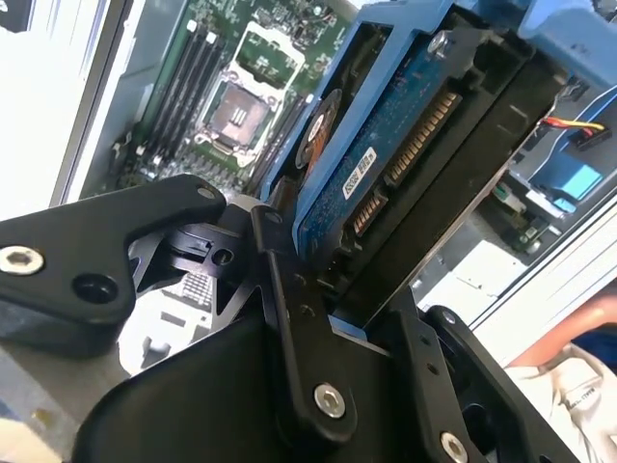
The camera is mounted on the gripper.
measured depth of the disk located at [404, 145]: 8.8 centimetres
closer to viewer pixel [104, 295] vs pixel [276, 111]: pixel [104, 295]
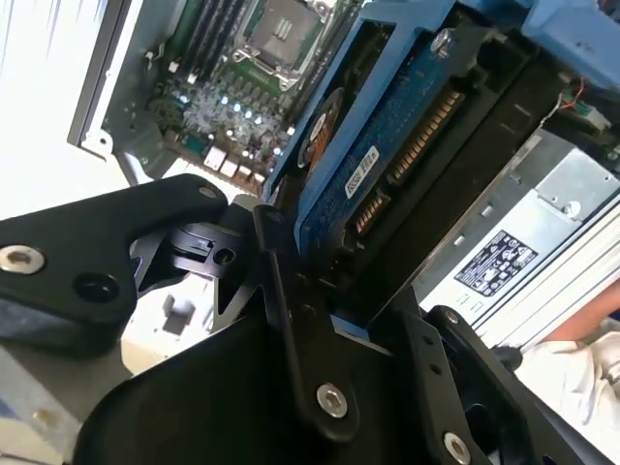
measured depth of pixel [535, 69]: 7.5 centimetres
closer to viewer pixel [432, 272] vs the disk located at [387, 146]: the disk located at [387, 146]
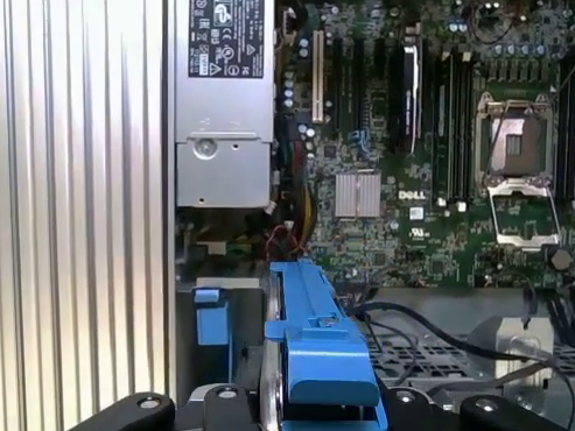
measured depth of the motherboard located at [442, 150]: 45.7 centimetres
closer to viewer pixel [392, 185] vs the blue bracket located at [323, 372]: the blue bracket located at [323, 372]
